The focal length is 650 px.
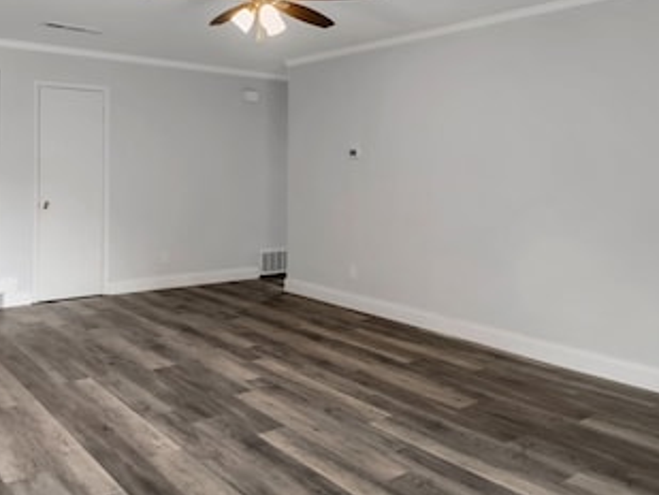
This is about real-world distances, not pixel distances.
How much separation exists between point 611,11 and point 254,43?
3.29 metres

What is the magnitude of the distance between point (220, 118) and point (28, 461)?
507cm

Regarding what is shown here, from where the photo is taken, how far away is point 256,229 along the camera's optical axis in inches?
320

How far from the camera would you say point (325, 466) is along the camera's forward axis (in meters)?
3.20

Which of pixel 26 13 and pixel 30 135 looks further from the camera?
pixel 30 135

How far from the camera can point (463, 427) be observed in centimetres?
365

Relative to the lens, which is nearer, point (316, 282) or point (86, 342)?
point (86, 342)

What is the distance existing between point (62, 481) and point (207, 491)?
0.67 m

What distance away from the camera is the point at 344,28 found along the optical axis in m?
5.45

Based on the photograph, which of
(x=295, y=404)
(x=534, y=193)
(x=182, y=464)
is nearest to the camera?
(x=182, y=464)

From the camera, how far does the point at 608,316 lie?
174 inches

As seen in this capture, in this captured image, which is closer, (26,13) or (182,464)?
(182,464)

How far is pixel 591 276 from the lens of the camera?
451cm

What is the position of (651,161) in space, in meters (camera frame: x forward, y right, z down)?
(4.11, 2.09, -0.57)

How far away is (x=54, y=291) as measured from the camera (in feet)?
22.0

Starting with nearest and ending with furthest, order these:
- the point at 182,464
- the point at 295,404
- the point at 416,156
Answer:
the point at 182,464 < the point at 295,404 < the point at 416,156

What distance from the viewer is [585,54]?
4371 mm

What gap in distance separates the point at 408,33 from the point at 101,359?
363 cm

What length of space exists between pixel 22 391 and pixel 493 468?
2.86m

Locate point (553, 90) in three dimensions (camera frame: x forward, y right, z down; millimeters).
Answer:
(4597, 1645, -1157)

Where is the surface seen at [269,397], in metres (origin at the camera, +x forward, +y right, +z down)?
(4.09, -0.36, 0.90)

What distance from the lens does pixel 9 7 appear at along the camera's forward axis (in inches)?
188

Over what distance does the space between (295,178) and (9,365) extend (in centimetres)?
349
